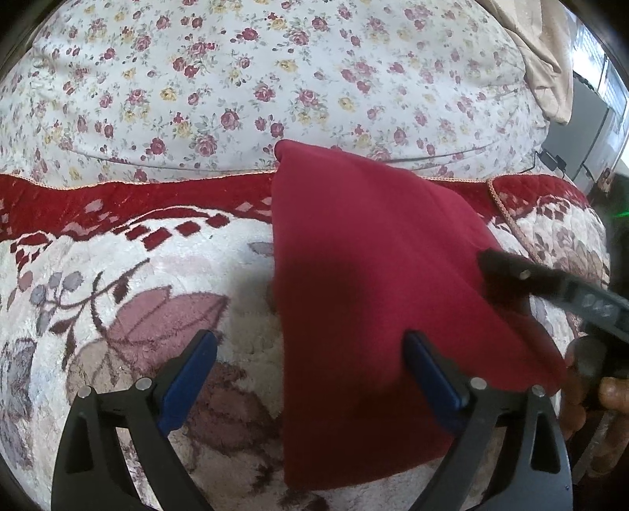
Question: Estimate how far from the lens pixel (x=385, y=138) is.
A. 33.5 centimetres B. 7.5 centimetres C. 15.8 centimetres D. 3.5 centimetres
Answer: A

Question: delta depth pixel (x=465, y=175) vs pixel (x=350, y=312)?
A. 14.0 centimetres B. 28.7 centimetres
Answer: B

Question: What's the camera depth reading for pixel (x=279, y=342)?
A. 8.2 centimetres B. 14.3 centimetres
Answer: B

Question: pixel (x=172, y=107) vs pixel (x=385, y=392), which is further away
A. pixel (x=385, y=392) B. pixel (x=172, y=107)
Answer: B

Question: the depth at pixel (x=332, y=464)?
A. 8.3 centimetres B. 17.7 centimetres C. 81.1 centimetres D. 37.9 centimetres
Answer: A

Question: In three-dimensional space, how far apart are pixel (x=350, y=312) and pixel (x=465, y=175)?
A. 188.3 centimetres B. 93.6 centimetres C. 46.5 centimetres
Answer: C

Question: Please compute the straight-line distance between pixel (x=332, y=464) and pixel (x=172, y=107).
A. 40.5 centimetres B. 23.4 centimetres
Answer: A

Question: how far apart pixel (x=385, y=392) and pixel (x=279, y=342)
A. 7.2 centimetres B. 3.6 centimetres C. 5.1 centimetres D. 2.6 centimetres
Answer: A

